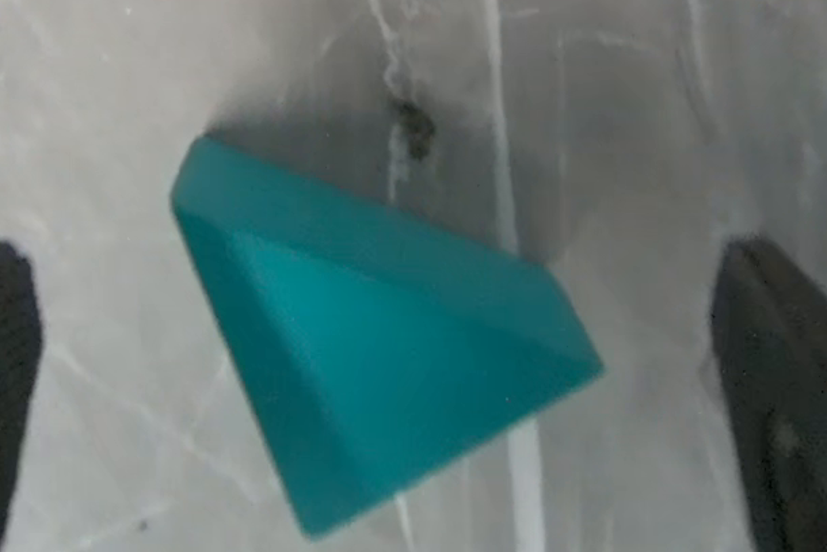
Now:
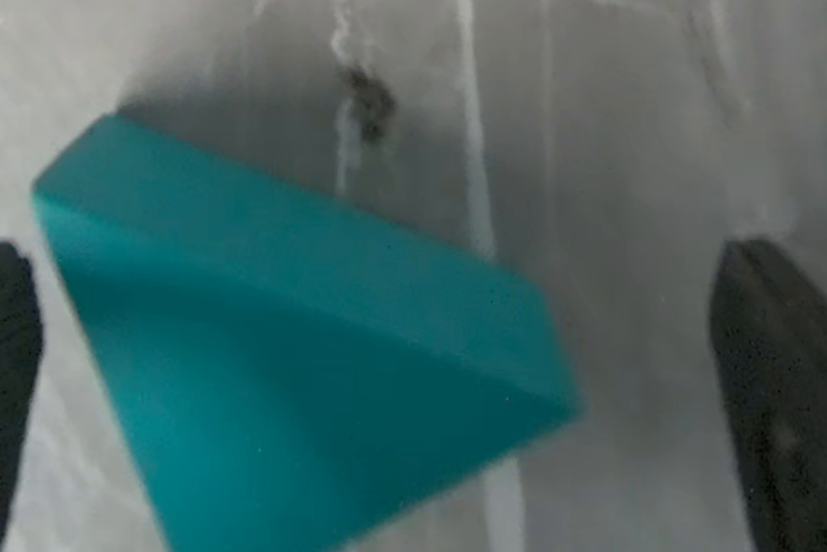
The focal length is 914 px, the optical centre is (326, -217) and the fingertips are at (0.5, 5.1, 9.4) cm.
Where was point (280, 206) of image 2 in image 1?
[346, 212]
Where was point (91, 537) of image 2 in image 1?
[182, 493]
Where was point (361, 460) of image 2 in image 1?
[428, 417]
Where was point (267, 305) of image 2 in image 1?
[356, 294]
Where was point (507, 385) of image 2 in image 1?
[545, 350]
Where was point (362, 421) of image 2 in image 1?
[429, 381]
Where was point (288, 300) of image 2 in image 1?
[372, 290]
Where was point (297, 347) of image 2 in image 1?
[379, 328]
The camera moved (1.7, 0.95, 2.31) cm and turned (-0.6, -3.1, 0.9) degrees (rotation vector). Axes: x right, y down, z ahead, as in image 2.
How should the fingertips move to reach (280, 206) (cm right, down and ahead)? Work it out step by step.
Match in image 1: (346, 212)
Lens distortion: small
With the camera's turn undone = (346, 212) rotated by (0.6, 3.1, -0.9) degrees = (402, 201)
Shift in x = 402 − 280 = 122 px
Pixels from centre = 402 − 326 = 76 px
Depth = (focal length × move right − pixels from centre × move ahead) ÷ shift = (914 × 1.7 − 76 × 2.31) ÷ 122 = (1553.8 − 175.56) ÷ 122 = 1378.24 ÷ 122 = 11.3 cm
Right of the camera ≈ -0.6 cm
Down from the camera ≈ 4.8 cm
Offset = (right, down, depth) − fingertips = (-0.6, 4.8, 11.3) − (0.5, 5.1, 9.4) = (-1.1, -0.3, 1.9) cm
Between the fingers? no
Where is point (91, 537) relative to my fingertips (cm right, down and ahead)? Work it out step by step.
Match in image 1: (182, 493)
Lens distortion: small
With the camera's turn undone = (182, 493) rotated by (0.6, 3.1, -0.9) degrees = (244, 475)
Shift in x = 244 − 91 = 153 px
Pixels from centre = 244 − 326 = -82 px
Depth = (focal length × move right − pixels from centre × move ahead) ÷ shift = (914 × 1.7 − (-82) × 2.31) ÷ 153 = (1553.8 − (-189.42)) ÷ 153 = 1743.22 ÷ 153 = 11.4 cm
Right of the camera ≈ -3.0 cm
Down from the camera ≈ 8.8 cm
Offset = (right, down, depth) − fingertips = (-3.0, 8.8, 11.4) − (0.5, 5.1, 9.4) = (-3.5, 3.7, 2.0) cm
Between the fingers? no
